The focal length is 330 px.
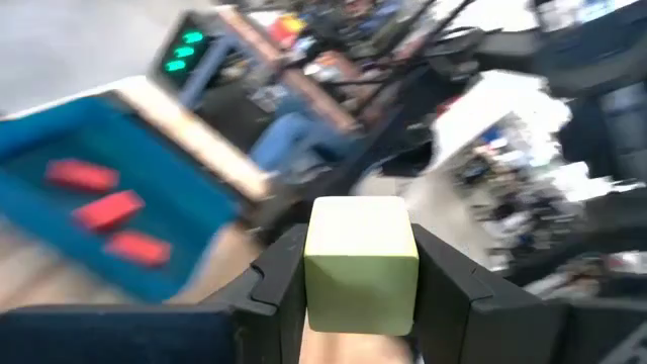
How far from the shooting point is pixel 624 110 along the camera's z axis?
0.21 meters

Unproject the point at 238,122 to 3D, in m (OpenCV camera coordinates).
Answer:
(-0.579, -0.412, 2.167)

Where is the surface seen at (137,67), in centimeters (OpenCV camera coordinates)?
(-124.7, -78.3, 215.9)

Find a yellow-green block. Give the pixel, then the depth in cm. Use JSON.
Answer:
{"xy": [359, 263], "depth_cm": 8.5}

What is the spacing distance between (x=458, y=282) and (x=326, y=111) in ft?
4.75

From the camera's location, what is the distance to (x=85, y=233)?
325mm

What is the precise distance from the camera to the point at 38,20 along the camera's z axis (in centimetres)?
180.6

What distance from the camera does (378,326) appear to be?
9.1cm

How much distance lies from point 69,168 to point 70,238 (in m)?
0.12

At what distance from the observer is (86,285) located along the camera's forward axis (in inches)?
13.78

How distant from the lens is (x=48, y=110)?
0.38 metres

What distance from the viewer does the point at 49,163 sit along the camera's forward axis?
40.6cm

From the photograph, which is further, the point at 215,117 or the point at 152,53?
the point at 152,53

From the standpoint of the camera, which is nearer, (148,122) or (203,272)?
(203,272)

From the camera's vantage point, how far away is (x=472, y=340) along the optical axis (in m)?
0.06

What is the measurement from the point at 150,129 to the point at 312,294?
576mm

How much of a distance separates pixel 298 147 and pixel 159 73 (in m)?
1.23

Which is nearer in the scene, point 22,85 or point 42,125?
point 42,125
